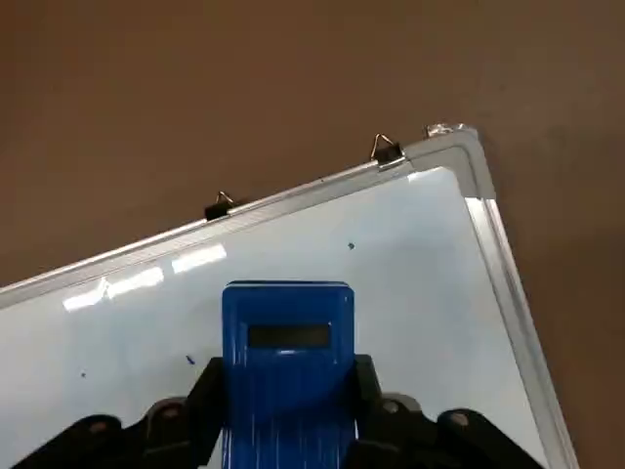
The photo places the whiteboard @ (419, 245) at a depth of 24.3 cm.
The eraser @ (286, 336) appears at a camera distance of 13.6 cm.
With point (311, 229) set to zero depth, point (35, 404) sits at 3.9 cm.
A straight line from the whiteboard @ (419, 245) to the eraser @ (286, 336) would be 13.6 cm long.
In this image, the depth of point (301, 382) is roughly 13.6 cm.
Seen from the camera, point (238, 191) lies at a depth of 26.9 cm.
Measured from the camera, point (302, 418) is 13.6 cm away.
